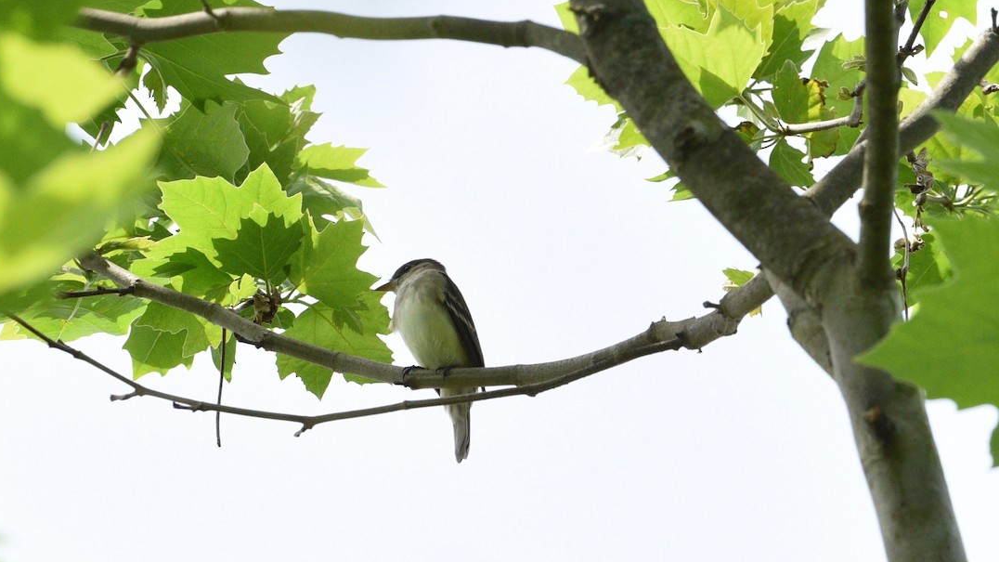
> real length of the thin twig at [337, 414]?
0.472m
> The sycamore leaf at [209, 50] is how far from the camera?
1.166m
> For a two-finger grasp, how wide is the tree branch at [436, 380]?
0.020m
